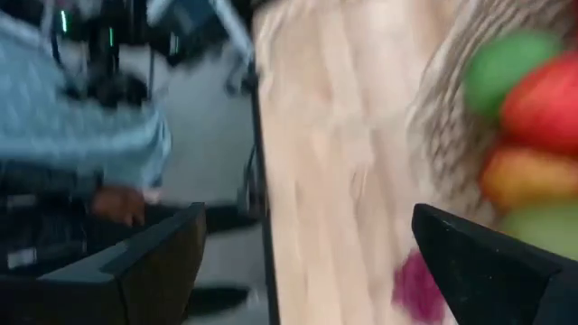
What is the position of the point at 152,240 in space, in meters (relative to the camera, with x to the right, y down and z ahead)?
(-0.034, 0.020, 0.075)

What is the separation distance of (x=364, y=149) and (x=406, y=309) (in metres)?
0.211

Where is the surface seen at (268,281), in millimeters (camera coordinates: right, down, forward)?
(-29, 190, 475)

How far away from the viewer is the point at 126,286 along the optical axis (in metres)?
0.061

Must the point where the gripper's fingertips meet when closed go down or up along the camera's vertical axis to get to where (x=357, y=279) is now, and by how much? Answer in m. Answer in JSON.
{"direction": "down", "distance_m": 0.137}

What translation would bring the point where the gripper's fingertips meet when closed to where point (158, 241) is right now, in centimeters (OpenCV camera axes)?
(-4.3, 0.1, -3.5)

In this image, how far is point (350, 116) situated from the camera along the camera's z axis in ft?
1.476

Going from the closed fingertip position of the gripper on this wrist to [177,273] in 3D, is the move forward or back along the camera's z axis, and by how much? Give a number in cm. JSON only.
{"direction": "back", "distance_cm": 2.6}

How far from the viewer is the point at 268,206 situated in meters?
0.499

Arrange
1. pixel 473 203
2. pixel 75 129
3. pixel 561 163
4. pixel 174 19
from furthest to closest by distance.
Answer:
1. pixel 75 129
2. pixel 174 19
3. pixel 473 203
4. pixel 561 163

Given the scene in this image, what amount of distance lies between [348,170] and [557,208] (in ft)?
0.780

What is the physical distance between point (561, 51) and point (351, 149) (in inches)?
9.59

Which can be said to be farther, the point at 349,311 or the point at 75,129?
the point at 75,129

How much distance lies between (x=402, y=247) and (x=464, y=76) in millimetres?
212

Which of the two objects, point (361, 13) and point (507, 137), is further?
point (361, 13)

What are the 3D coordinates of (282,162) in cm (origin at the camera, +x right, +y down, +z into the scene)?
(-0.8, -0.3, 50.4)

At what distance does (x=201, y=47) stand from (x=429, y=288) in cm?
70.5

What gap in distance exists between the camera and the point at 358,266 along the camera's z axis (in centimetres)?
39.7

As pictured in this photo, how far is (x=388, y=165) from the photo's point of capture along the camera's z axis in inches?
15.76

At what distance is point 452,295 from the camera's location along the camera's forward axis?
8.7 cm

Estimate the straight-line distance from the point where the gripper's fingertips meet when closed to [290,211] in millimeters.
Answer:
370

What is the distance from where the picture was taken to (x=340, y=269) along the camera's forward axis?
41.0 centimetres

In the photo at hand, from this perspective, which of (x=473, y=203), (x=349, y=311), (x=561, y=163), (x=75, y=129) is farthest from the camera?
(x=75, y=129)

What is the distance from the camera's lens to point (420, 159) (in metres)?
0.378

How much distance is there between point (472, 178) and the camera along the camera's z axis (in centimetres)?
32.6

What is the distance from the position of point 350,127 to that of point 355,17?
0.193 m

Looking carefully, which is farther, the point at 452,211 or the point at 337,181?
the point at 337,181
